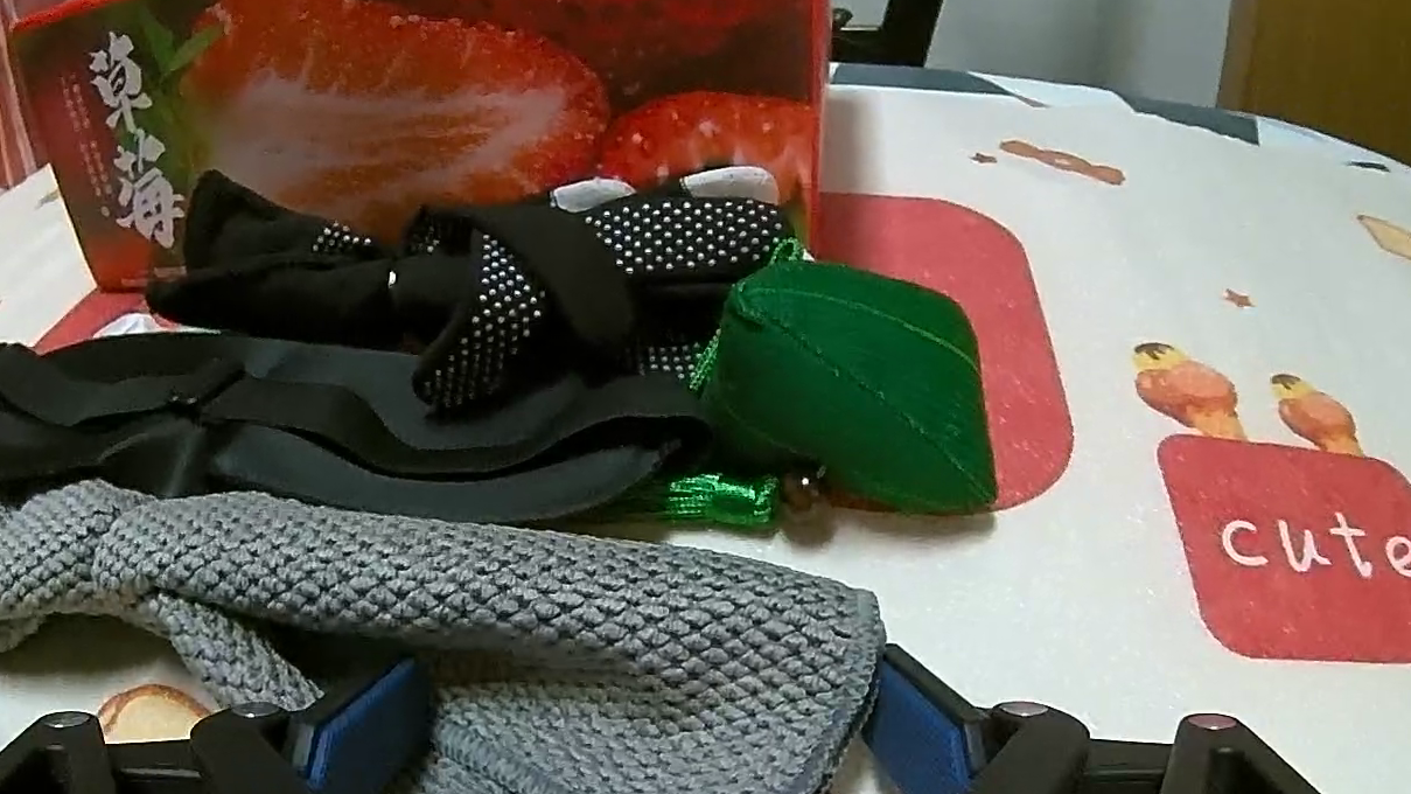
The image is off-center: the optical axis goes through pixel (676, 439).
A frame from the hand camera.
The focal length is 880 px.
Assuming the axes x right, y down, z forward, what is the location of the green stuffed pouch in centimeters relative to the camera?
(4.2, -1.3, 16.7)
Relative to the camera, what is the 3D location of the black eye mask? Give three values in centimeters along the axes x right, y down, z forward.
(-7.7, -0.5, 19.0)
